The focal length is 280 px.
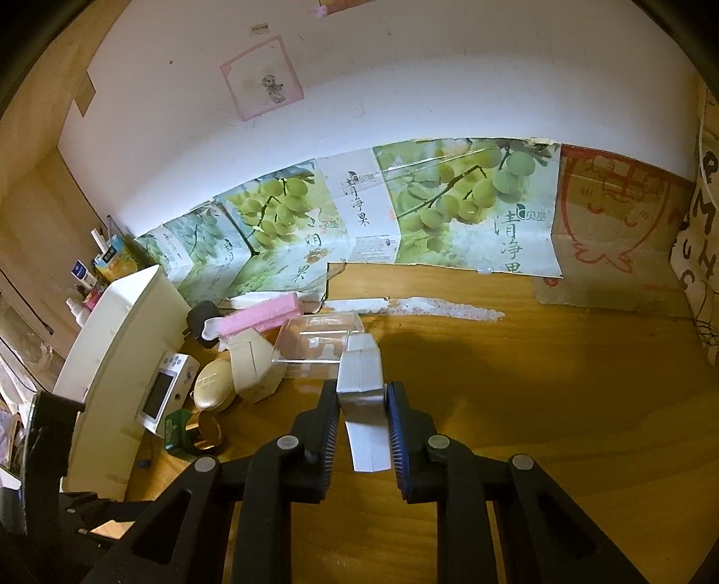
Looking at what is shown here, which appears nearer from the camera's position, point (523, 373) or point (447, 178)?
point (523, 373)

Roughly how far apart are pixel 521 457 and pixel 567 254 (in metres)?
0.221

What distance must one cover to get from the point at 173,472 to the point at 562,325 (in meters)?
0.353

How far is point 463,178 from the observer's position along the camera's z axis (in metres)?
0.204

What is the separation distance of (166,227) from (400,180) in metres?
0.381

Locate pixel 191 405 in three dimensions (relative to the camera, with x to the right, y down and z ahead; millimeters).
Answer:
(-171, 87, 226)

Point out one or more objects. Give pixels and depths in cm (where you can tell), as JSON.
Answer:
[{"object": "clear plastic box", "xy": [315, 344]}, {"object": "white folded carton", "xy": [362, 391], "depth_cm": 10.5}]

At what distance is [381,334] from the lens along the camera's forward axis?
21.6cm

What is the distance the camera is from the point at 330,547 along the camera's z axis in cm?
12.6

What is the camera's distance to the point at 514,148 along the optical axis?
0.163 meters

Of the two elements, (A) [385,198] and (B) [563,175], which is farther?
(A) [385,198]

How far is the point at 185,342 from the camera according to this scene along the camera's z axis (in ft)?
0.946

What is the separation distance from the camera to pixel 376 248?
0.281m

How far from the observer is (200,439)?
0.167 metres

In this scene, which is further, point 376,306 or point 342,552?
point 376,306

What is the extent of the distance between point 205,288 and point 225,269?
0.131 ft

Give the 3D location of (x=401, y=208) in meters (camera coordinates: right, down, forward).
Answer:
(0.035, -0.105, 0.251)

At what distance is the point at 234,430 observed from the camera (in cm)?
19.7
